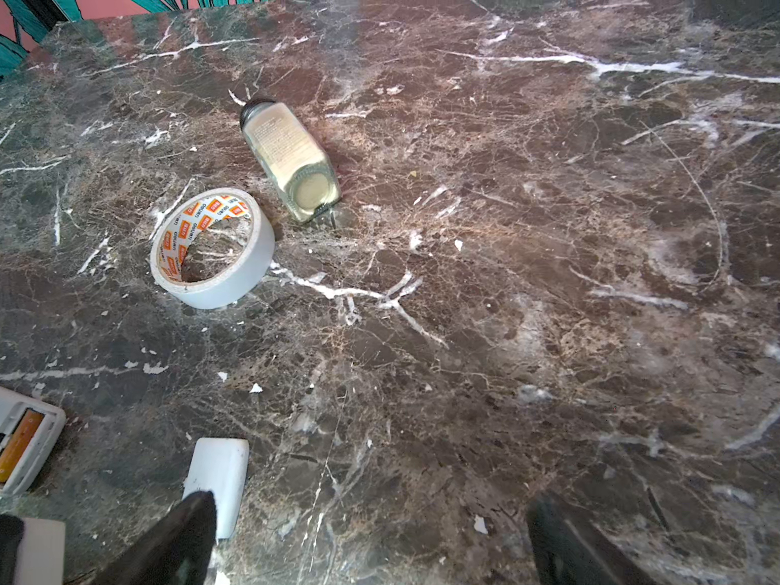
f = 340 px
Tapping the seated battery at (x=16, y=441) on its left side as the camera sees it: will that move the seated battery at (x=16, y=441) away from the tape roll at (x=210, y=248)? no
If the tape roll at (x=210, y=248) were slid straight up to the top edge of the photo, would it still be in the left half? yes
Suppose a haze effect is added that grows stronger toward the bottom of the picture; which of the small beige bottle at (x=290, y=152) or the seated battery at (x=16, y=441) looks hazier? the seated battery
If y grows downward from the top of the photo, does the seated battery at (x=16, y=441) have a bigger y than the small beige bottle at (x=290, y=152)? yes
